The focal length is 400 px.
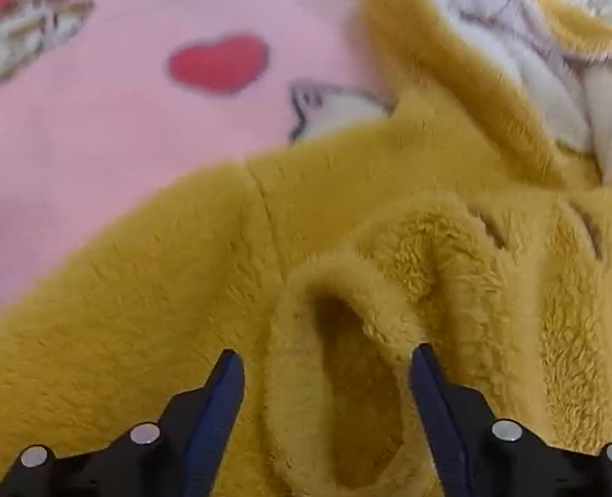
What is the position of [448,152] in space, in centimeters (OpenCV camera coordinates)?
(8.8, -6.0, 23.1)

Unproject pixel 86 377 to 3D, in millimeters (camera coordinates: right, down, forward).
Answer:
(-75, 42, 114)

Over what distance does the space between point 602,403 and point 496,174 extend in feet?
0.514

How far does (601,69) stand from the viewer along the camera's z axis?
27.8 centimetres

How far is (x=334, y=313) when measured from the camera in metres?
0.143

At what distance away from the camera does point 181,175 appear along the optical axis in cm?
23.4

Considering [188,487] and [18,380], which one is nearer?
[188,487]

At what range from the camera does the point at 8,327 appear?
0.349 ft

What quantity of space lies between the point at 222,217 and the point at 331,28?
0.260 metres

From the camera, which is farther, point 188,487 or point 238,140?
point 238,140

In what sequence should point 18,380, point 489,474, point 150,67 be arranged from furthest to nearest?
point 150,67 > point 18,380 > point 489,474

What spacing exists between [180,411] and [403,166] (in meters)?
0.183

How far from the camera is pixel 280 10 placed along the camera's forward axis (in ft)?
1.116

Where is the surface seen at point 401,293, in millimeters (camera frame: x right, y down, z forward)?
(34, 16, 138)

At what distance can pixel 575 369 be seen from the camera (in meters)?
0.130

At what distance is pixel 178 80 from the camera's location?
0.900 feet

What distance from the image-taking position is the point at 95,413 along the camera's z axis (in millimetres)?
111

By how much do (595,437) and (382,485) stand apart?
0.095m

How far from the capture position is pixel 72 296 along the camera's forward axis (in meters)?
0.123

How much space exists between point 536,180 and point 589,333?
0.135 m

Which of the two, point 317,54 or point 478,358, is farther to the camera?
point 317,54

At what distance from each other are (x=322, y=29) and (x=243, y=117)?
14.3 centimetres

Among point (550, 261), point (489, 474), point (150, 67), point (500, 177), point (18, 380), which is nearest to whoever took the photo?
point (489, 474)
